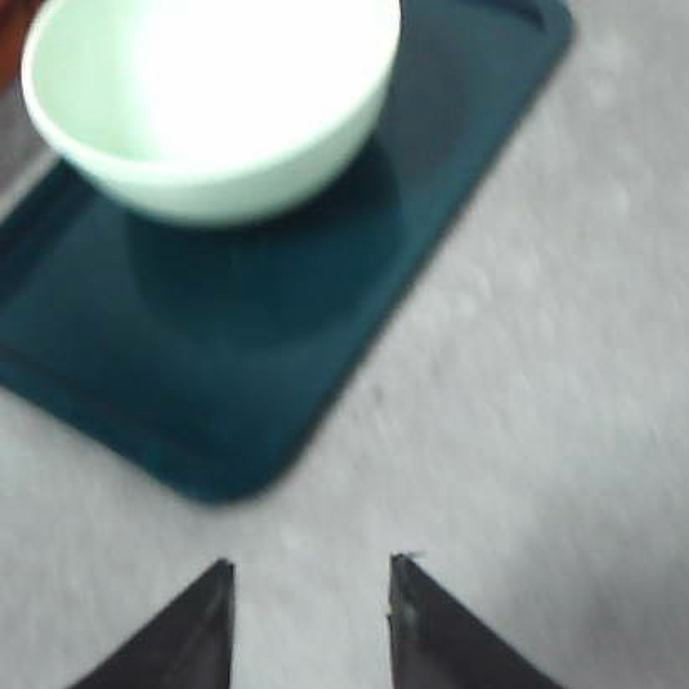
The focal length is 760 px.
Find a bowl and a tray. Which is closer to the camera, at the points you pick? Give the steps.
Bowl: pixel (212, 113), depth ≈ 31.5 cm
Tray: pixel (188, 347), depth ≈ 27.9 cm
Compare the depths: 27.9 < 31.5
Closer: tray
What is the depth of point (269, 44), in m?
0.311
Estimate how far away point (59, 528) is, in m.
0.260
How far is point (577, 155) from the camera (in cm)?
29.9
